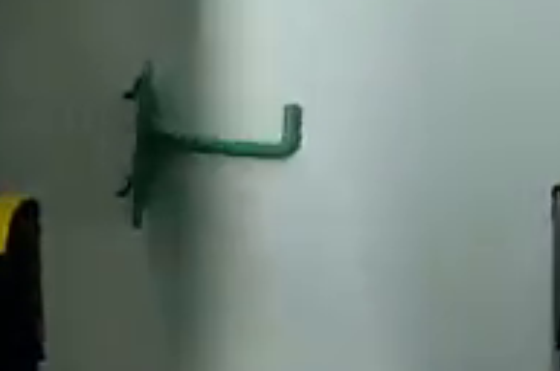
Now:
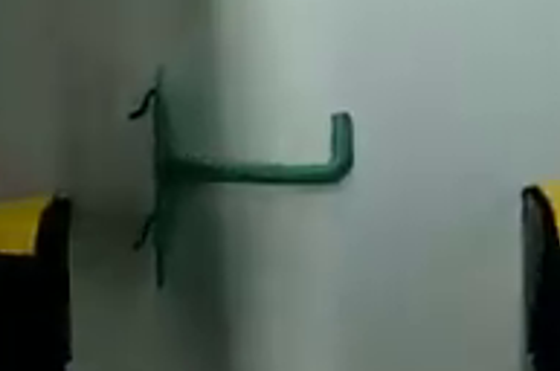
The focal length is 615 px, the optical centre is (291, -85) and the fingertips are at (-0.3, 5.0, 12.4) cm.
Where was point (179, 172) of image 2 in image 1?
[158, 142]
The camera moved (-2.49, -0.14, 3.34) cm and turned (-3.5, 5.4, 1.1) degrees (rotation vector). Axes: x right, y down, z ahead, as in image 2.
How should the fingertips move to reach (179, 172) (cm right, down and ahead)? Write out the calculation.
In image 1: (158, 142)
Lens distortion: large, but it has little effect on this depth
Without the rotation = (158, 142) rotated by (3.5, -5.4, -1.1) degrees = (103, 108)
Parallax in x = 103 - 179 = -76 px
Pixels from centre = 103 - 291 = -188 px
Depth = (focal length * move right - pixels from centre * move ahead) / parallax = (615 * (-2.49) - (-188) * 3.34) / (-76) = (-1531.35 - (-627.92)) / (-76) = -903.43 / (-76) = 11.9 cm
Right of the camera ~ -2.3 cm
Down from the camera ~ 5.4 cm
Offset = (right, down, depth) - fingertips = (-2.3, 5.4, 11.9) - (-0.3, 5.0, 12.4) = (-2.0, 0.4, -0.5) cm
Would the fingertips close on that exact spot? maybe
